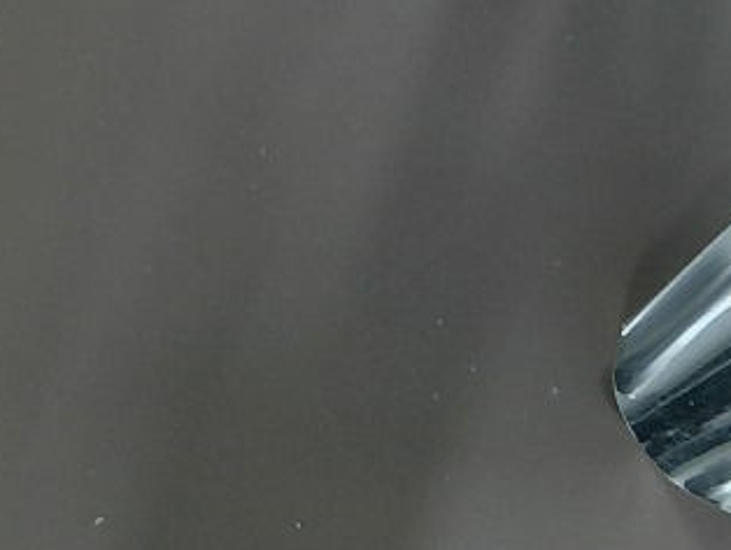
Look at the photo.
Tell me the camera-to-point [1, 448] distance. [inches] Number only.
14.4
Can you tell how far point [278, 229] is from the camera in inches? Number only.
14.3
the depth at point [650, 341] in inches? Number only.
13.0
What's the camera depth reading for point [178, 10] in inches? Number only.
14.7
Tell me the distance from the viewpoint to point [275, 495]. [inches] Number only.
14.0
